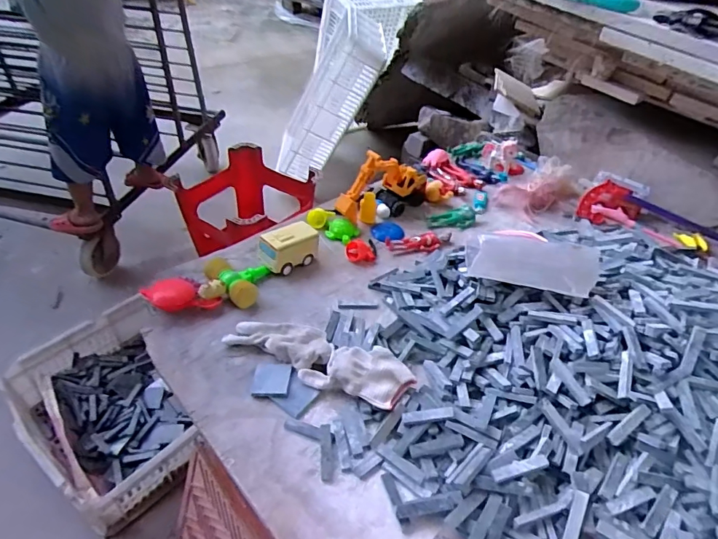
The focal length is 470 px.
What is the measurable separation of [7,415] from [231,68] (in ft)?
5.13

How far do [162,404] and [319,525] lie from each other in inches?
22.24

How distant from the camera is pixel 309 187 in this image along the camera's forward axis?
1343mm

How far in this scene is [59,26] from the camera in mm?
763

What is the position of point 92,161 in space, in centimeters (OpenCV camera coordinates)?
(-53.9, -21.9, 96.0)

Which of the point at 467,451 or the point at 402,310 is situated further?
the point at 402,310

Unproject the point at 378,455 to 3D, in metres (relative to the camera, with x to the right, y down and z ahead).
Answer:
(0.023, 0.226, 0.578)

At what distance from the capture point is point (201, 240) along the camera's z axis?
4.094ft

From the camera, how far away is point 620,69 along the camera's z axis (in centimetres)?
93.5

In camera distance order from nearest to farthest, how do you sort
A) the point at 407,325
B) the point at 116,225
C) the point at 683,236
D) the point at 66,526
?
the point at 407,325, the point at 66,526, the point at 683,236, the point at 116,225

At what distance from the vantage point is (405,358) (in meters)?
0.69

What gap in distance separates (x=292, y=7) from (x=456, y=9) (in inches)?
63.39

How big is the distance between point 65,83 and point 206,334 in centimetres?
51.3

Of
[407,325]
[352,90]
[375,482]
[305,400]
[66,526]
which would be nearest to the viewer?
[375,482]

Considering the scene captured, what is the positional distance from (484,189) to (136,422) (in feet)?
2.78

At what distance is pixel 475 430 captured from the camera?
0.58 metres

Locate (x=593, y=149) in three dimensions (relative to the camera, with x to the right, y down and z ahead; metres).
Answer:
(0.528, -0.269, 1.067)

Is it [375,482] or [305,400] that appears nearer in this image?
[375,482]

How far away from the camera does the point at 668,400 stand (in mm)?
583

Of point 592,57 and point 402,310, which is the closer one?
point 402,310

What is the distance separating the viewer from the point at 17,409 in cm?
84.1

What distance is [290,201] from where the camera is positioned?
56.97 inches

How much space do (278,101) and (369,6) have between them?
62.0 cm
